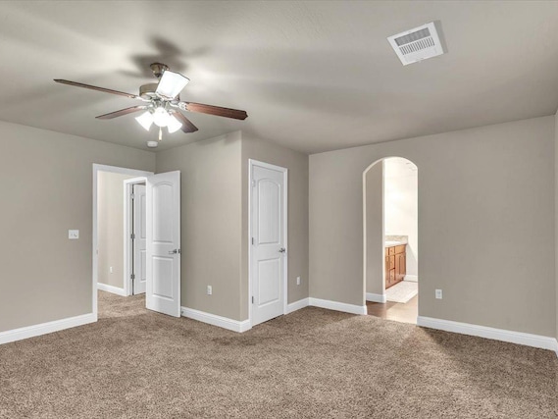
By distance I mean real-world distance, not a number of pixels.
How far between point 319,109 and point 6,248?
3.61 m

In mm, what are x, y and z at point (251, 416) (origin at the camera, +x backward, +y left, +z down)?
(-2288, 185, 1381)

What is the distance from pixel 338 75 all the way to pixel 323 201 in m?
2.88

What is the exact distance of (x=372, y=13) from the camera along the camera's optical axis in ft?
5.93

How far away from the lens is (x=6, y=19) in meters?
1.79

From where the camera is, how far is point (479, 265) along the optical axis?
12.9ft

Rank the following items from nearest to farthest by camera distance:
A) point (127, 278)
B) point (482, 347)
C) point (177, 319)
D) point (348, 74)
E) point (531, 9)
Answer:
point (531, 9) → point (348, 74) → point (482, 347) → point (177, 319) → point (127, 278)

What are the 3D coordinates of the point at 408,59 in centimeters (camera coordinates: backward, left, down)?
(-229, -85, -99)

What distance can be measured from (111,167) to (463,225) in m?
4.48

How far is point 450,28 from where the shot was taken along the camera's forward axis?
1.97m

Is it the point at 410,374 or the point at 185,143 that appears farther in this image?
the point at 185,143

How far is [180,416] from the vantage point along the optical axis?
2272mm

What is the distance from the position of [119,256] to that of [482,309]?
5623 millimetres

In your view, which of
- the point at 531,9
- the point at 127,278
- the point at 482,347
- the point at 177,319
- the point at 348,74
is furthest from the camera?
the point at 127,278

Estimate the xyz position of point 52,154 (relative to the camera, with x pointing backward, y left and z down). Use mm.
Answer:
(-4005, 2701, -655)

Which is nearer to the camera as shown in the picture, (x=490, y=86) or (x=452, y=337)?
(x=490, y=86)

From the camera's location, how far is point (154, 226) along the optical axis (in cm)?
497

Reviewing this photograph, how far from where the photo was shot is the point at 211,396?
8.29 feet

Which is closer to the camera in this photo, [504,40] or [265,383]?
[504,40]

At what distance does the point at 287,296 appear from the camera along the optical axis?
4.93 m

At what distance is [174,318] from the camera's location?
4557 mm

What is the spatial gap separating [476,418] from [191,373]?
7.00 ft

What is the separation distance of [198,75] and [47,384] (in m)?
2.70
